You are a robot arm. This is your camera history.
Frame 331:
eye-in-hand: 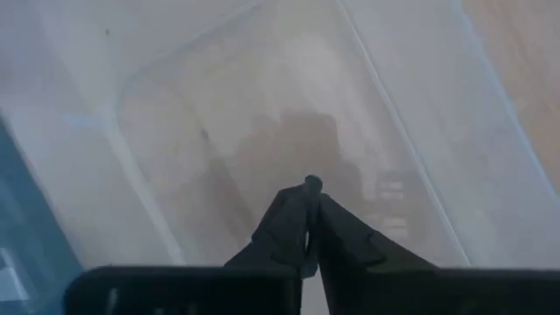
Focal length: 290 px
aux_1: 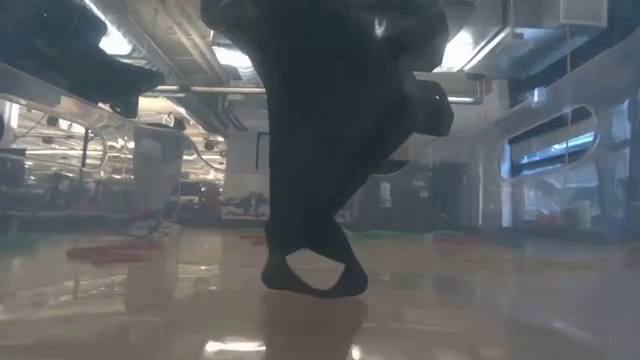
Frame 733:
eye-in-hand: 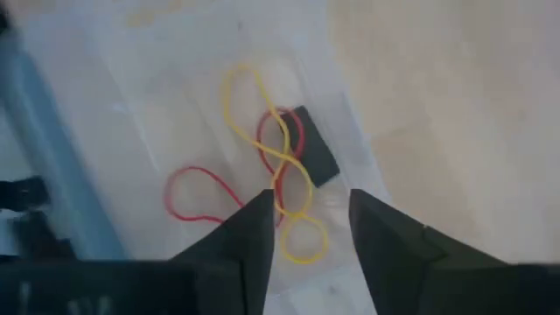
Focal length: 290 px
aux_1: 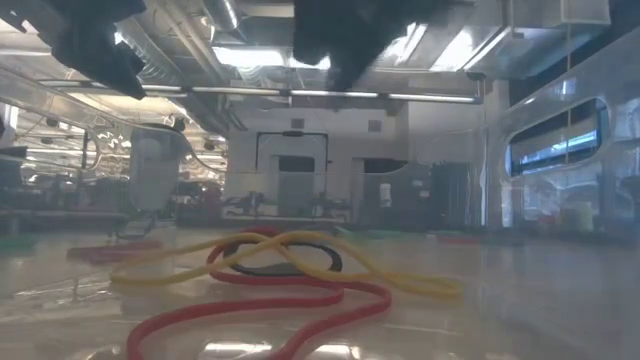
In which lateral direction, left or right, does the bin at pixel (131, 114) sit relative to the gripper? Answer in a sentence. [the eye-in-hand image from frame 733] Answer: Horizontally, the bin at pixel (131, 114) is offset from the gripper to the left.
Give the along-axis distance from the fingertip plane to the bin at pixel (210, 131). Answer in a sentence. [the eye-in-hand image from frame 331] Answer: The approach depth from the fingertips to the bin at pixel (210, 131) is about 0.027 m.
